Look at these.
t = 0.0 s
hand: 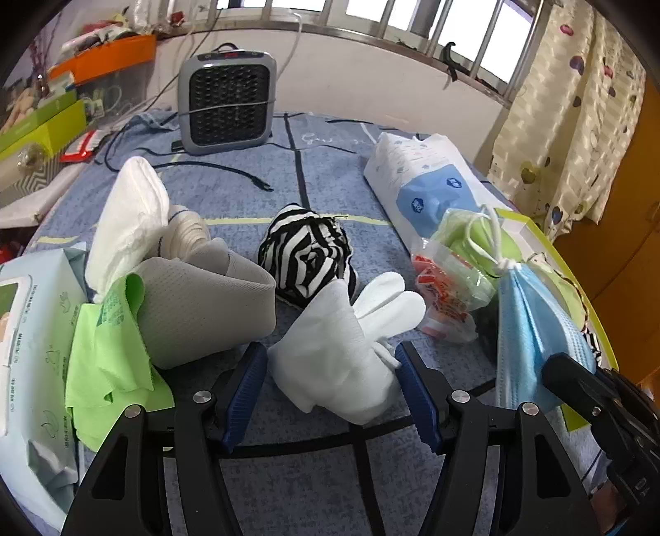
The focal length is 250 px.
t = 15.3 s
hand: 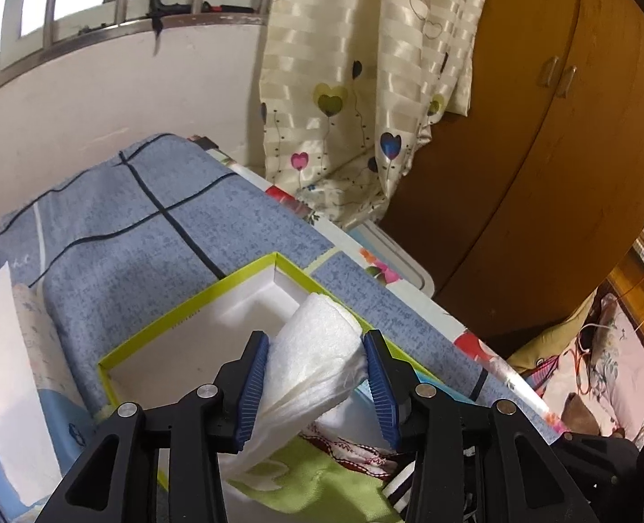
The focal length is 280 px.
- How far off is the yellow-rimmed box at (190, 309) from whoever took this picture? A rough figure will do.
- Somewhere near 161 mm.
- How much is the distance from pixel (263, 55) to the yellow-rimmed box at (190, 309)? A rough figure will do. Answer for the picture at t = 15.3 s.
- Around 534 mm.
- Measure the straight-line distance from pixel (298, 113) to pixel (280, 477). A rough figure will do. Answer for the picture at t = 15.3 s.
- Just about 569 mm.
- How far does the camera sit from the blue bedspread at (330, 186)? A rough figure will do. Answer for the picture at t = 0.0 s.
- I'd say 250 mm.
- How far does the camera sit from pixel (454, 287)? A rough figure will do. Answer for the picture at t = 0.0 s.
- Close to 167 mm.
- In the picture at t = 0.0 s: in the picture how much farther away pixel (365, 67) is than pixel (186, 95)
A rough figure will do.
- About 263 mm further away.
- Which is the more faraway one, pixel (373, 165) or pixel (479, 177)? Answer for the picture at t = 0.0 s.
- It's pixel (479, 177).
